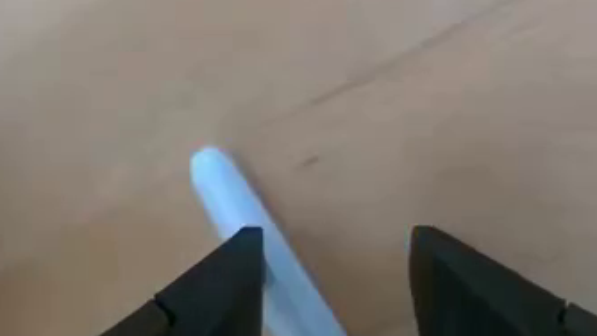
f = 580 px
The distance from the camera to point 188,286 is 7.8 centimeters.
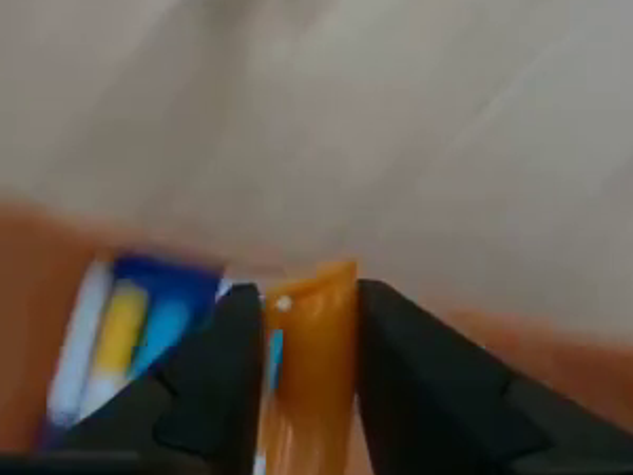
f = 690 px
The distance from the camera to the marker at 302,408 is 9.8 centimeters.
